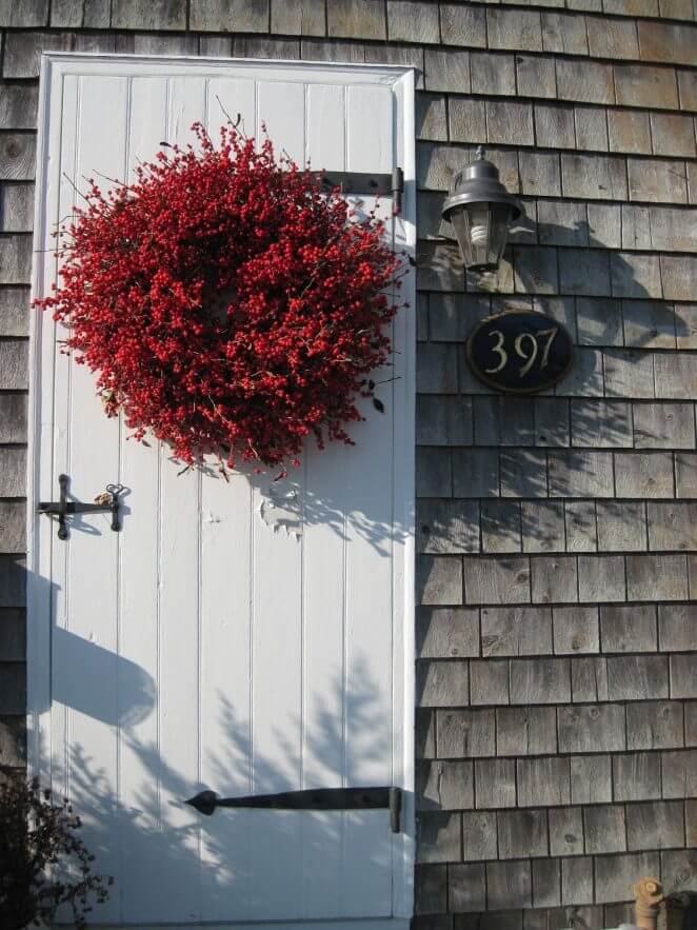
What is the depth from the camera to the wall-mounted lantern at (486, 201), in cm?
226.4
